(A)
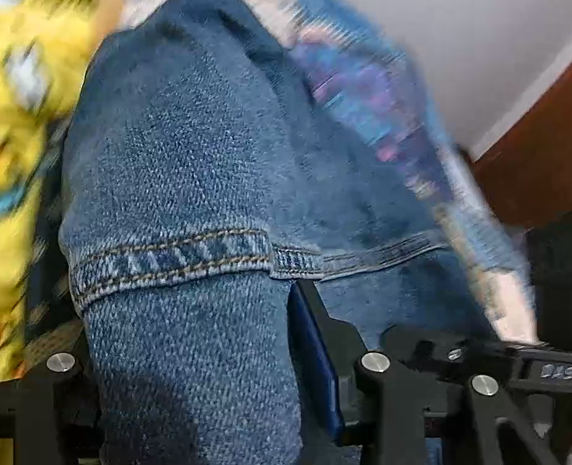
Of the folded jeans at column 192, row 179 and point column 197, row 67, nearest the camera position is the folded jeans at column 192, row 179.
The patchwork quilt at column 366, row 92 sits 49.8 centimetres from the camera.
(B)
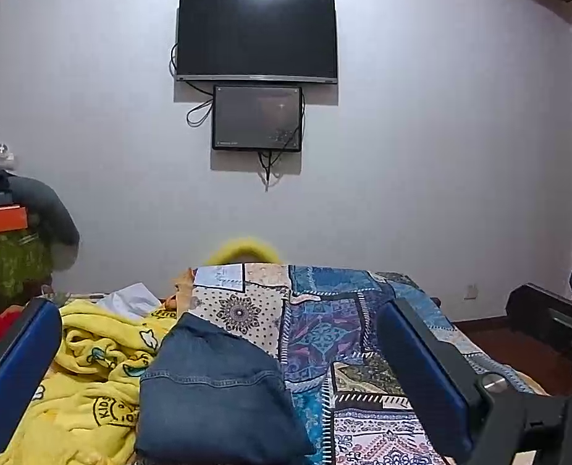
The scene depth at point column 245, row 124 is 159.0 centimetres.
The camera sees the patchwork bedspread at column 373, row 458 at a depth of 45.6 centimetres.
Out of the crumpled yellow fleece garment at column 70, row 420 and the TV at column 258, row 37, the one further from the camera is the TV.
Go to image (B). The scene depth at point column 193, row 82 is 159.6 centimetres.
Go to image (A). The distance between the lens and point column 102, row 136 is 11.2 centimetres.
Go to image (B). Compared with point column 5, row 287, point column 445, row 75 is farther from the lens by 44.5 centimetres.
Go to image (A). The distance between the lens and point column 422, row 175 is 53.6 centimetres.
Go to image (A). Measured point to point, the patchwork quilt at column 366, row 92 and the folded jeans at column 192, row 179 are 45.3 centimetres apart.
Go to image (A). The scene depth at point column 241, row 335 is 9.5 centimetres.
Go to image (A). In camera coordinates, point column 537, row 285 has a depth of 21.1 centimetres.
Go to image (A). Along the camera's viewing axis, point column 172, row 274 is 9.1 centimetres out.
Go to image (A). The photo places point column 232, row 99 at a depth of 13.4 centimetres.
